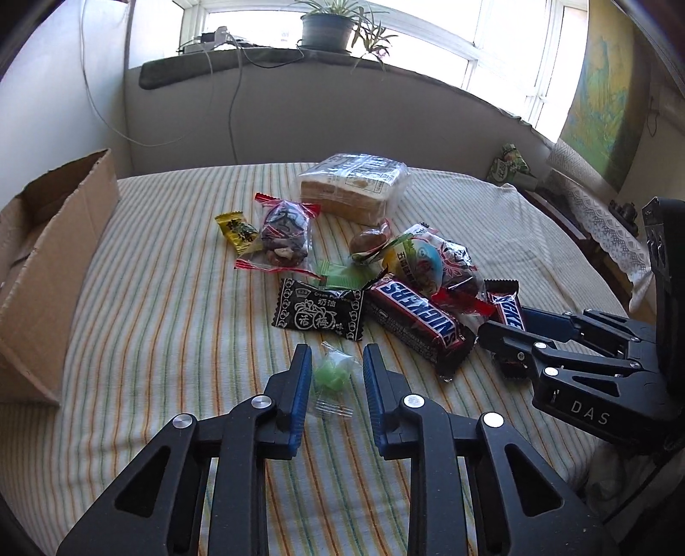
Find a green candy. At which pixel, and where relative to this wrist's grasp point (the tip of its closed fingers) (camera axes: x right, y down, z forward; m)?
(332, 377), offset (-0.002, 0.009, -0.013)

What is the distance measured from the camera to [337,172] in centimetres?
21.8

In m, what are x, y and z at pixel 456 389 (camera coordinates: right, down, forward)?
(0.066, 0.059, 0.128)

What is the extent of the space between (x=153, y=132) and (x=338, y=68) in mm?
479

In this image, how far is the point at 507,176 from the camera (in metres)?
0.741

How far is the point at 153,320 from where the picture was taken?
0.419 feet

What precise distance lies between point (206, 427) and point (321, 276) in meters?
0.124

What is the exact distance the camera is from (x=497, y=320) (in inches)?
6.06

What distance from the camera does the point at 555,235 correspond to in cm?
31.2

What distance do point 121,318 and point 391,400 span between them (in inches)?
6.27

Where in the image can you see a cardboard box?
(52,274)

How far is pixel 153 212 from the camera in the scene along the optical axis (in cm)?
20.5

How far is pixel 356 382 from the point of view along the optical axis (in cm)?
12.6

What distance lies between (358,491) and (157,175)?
1.202 feet

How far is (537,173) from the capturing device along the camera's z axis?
85.5 cm

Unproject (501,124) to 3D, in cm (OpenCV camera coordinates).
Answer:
(57.9, -56.5, 67.0)

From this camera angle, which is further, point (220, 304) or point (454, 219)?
point (454, 219)

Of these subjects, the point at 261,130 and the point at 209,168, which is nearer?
the point at 209,168

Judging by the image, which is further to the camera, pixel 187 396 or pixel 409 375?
pixel 409 375
